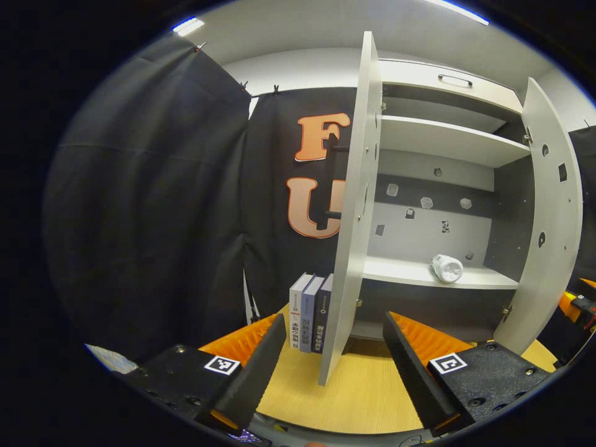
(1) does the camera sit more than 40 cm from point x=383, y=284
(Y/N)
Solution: Y
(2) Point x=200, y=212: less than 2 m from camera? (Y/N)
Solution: Y
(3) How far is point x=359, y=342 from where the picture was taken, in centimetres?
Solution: It's roughly 53.3 cm from the lens.
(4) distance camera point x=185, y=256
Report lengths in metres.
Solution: It's 0.708 m away.
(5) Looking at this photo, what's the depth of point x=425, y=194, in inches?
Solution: It's 23.6 in away.
